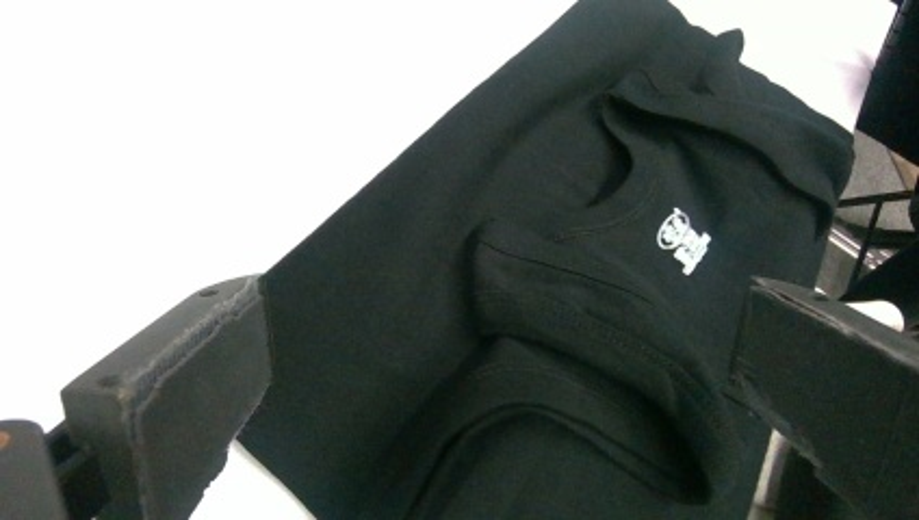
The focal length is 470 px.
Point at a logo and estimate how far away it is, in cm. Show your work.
Location: (681, 241)
Edges: (663, 224), (700, 258)
Size in the image = sqrt((700 - 663)^2 + (258 - 224)^2) = 50 px
Physical size ≈ 2.3 cm
Distance = focal length * physical size / size in the image = 470 * 2.3 / 50 = 21.6 cm
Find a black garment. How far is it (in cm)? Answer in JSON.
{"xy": [501, 341], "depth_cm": 17.9}
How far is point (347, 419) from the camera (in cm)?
16.7
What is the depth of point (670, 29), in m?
0.318
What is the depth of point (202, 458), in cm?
6.8
